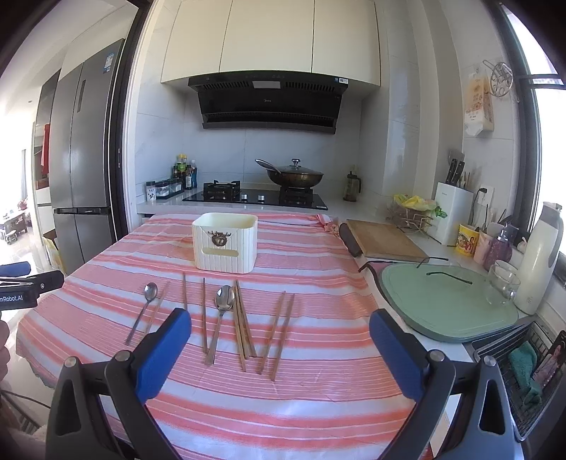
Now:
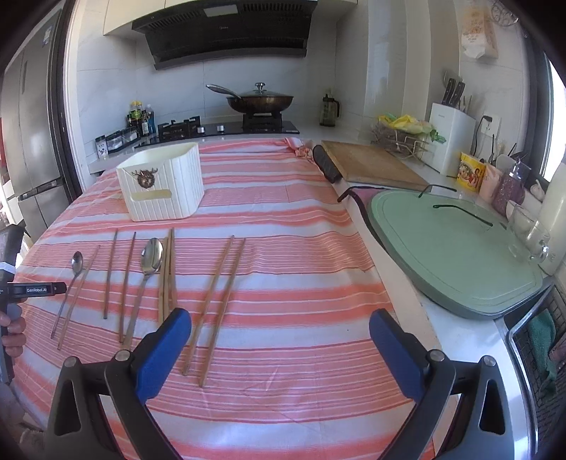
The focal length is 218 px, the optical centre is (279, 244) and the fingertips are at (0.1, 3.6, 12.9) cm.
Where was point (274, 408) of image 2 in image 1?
[320, 392]
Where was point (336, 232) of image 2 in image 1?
[357, 293]
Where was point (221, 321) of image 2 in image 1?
[283, 343]
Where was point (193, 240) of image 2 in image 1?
[254, 290]
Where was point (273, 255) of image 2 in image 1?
[314, 306]
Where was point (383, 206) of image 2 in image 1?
[390, 276]
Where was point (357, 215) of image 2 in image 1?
[372, 281]
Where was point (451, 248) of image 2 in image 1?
[434, 301]
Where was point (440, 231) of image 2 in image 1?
[428, 291]
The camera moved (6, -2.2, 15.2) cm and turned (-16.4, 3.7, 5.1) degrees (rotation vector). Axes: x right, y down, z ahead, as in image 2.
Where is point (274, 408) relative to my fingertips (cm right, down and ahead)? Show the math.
Same point in image 1: (320, 392)
Lens distortion: large, but it mostly cancels out here
With the camera's turn undone = (320, 392) rotated by (16.4, -3.7, -5.1) degrees = (310, 310)
Parallax in y = 310 - 408 = -98 px
Pixels from centre = 310 - 244 = 66 px
Depth = (focal length · move down - pixels from centre · move ahead) / parallax = (218 · (-2.2) - 66 · 15.2) / (-98) = (-479.6 - 1003.2) / (-98) = -1482.8 / (-98) = 15.1 cm
Right of the camera ≈ -0.5 cm
Down from the camera ≈ 14.3 cm
Offset = (right, down, depth) - fingertips = (-0.5, 14.3, 15.1) - (0.1, 3.6, 12.9) = (-0.6, 10.7, 2.2) cm
Between the fingers? no
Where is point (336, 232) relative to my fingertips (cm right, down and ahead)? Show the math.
Same point in image 1: (357, 293)
Lens distortion: small
With the camera's turn undone = (357, 293) rotated by (16.4, -3.7, -5.1) degrees = (341, 223)
Parallax in y = 223 - 232 = -9 px, too small to triangulate
Depth ≈ 35.0 cm
Right of the camera ≈ 9.5 cm
Down from the camera ≈ -2.0 cm
Offset = (right, down, depth) - fingertips = (9.5, -2.0, 35.0) - (0.1, 3.6, 12.9) = (9.4, -5.6, 22.1) cm
Between the fingers? no
